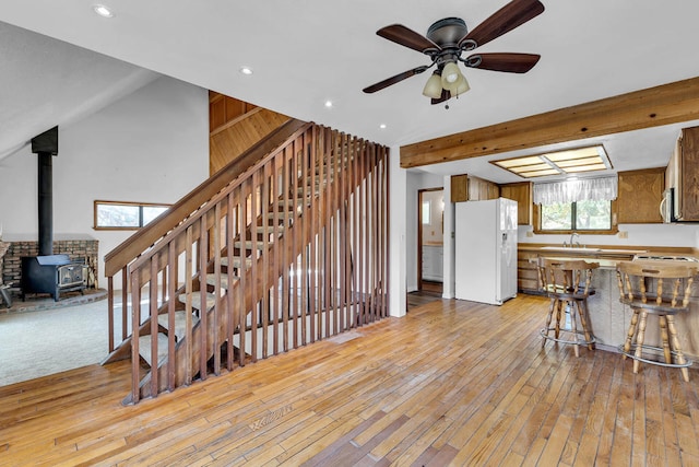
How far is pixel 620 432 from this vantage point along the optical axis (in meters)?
1.89

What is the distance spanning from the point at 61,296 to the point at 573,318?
779cm

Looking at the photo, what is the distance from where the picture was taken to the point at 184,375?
2490 mm

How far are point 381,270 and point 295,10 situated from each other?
324 cm

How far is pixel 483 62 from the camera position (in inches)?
75.1

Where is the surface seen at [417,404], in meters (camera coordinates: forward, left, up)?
(2.21, -0.47, -1.18)

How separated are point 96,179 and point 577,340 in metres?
8.51

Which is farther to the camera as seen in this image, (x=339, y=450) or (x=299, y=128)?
(x=299, y=128)

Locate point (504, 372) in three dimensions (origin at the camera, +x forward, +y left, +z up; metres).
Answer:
(2.70, -1.31, -1.17)

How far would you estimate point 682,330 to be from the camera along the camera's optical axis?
2910 mm

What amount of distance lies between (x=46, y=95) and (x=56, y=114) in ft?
4.08

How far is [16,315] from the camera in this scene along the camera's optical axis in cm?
477

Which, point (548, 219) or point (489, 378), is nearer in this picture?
point (489, 378)

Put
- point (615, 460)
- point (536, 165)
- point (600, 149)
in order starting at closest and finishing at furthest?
point (615, 460)
point (600, 149)
point (536, 165)

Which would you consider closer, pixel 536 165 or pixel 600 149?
pixel 600 149

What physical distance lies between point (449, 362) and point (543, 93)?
2562mm

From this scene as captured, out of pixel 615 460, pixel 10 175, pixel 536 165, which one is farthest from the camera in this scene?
pixel 10 175

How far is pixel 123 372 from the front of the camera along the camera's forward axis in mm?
2738

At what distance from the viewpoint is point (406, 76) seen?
2039 millimetres

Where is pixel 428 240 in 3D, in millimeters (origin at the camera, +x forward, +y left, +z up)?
(6910, -1713, -142)

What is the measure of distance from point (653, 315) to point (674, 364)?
22.0 inches

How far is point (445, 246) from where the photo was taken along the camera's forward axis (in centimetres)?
572

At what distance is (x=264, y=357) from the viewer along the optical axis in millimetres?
2998
